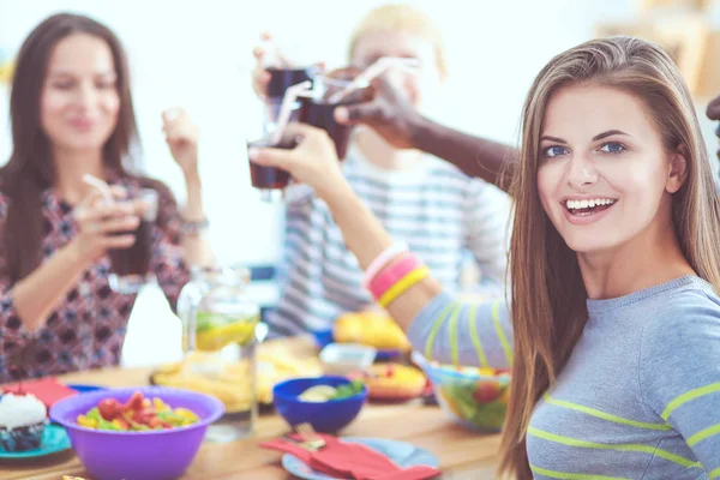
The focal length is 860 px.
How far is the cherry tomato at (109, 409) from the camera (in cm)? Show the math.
Opposite edges: (96, 407), (122, 407)
Actual size ≈ 3.9 cm
Apparent size = 122 - 96 = 26 px
Depth = focal length * actual size / apparent size = 860 * 3.9 / 26 = 129.0 cm
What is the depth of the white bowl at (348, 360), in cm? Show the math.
Opposite edges: (319, 356), (375, 357)
Actual size ≈ 12.5 cm
Apparent size = sqrt((375 - 319)^2 + (357 - 356)^2) = 56 px
Depth = focal length * actual size / apparent size = 860 * 12.5 / 56 = 192.0 cm
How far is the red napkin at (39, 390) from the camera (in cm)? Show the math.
Opposite edges: (0, 386), (76, 392)
Actual size ≈ 13.9 cm
Apparent size = sqrt((76 - 0)^2 + (392 - 386)^2) = 76 px
Depth = focal length * actual size / apparent size = 860 * 13.9 / 76 = 157.3 cm
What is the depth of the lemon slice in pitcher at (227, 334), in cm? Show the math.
Opposite edges: (195, 341), (255, 330)
Actual size ≈ 10.7 cm
Apparent size = sqrt((255 - 195)^2 + (341 - 330)^2) = 61 px
Depth = focal length * actual size / apparent size = 860 * 10.7 / 61 = 150.9 cm
